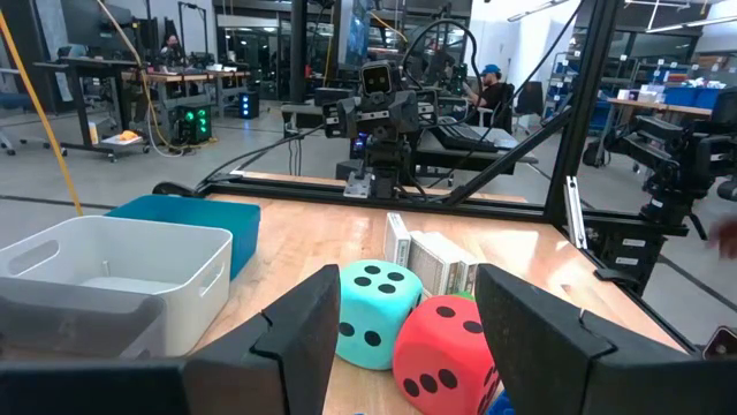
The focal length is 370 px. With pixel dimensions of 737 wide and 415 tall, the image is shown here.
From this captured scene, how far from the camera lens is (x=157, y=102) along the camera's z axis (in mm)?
4139

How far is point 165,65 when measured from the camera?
157.30 inches

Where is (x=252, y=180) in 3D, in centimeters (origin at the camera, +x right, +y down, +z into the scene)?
(-27.2, -7.0, 85.2)

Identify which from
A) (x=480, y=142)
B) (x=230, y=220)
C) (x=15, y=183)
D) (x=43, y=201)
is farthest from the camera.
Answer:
(x=15, y=183)

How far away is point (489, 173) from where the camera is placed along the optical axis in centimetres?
75.5

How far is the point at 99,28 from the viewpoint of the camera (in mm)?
3522

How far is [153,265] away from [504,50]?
14.743 ft

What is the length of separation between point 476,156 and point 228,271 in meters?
0.856

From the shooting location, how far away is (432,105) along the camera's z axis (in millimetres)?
602

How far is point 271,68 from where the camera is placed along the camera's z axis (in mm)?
4963

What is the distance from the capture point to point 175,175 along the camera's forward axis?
334.0cm

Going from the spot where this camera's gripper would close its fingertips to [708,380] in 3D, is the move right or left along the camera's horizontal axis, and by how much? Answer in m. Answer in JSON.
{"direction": "right", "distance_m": 0.026}

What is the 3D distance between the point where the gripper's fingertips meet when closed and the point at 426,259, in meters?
0.356

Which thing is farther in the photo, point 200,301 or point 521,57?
point 521,57

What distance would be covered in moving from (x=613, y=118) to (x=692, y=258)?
6.127ft

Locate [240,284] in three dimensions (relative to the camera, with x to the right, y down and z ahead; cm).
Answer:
(-17.1, 9.5, 48.5)

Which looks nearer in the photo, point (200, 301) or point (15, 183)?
point (200, 301)

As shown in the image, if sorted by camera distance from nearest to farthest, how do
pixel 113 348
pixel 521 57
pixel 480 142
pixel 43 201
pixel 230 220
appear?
pixel 113 348 < pixel 230 220 < pixel 480 142 < pixel 43 201 < pixel 521 57

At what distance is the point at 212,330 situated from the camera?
0.397m

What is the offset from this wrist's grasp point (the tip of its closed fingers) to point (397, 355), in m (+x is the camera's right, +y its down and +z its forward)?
(0.012, 0.105, 0.211)

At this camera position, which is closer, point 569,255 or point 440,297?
point 440,297

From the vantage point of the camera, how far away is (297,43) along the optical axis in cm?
107.3

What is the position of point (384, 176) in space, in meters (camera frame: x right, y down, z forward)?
(0.026, -0.072, 0.786)

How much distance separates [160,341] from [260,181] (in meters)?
0.555

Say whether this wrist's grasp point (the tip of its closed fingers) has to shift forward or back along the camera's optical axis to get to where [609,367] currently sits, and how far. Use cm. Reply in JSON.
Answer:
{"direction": "back", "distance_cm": 5.5}

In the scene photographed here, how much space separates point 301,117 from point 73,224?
2.779 ft

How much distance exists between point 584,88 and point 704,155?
0.235 meters
